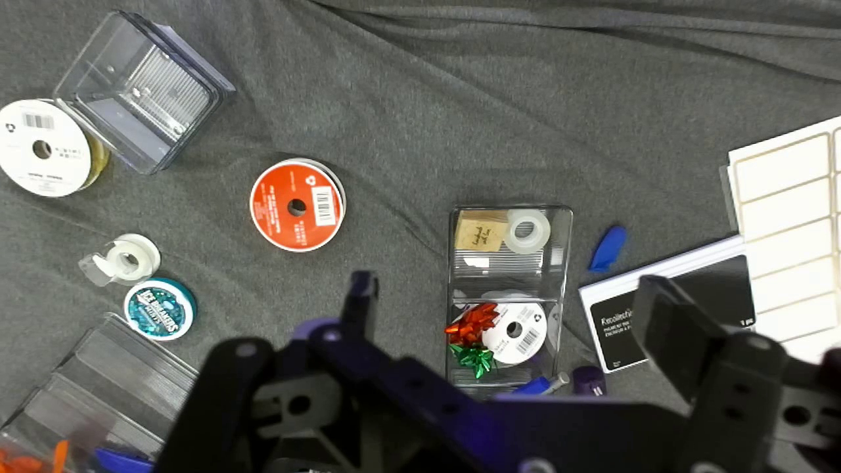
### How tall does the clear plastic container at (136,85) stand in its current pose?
3.0 in

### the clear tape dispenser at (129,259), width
2.2 in

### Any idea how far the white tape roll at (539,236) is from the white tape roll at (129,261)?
18.7 in

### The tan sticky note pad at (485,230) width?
2.2 in

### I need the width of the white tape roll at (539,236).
2.0 in

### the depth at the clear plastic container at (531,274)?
22.7 in

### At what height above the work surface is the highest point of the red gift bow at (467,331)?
2.2 in

